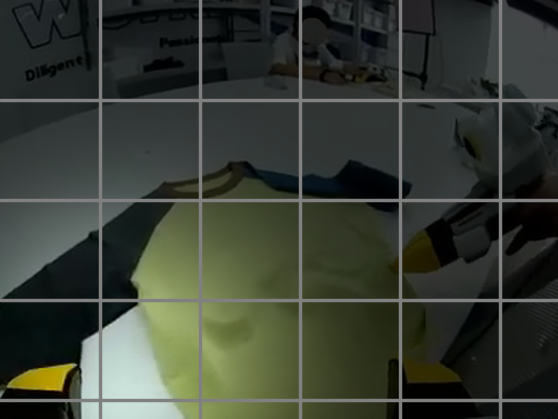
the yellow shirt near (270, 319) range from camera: 259 mm
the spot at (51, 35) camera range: 1583 mm
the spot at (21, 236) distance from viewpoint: 308 mm
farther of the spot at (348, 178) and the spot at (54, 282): The spot at (348, 178)
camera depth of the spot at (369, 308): 280 mm
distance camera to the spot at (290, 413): 186 mm
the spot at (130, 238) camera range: 331 mm
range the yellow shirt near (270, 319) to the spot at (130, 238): 205 mm
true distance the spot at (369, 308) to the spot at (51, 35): 2840 mm
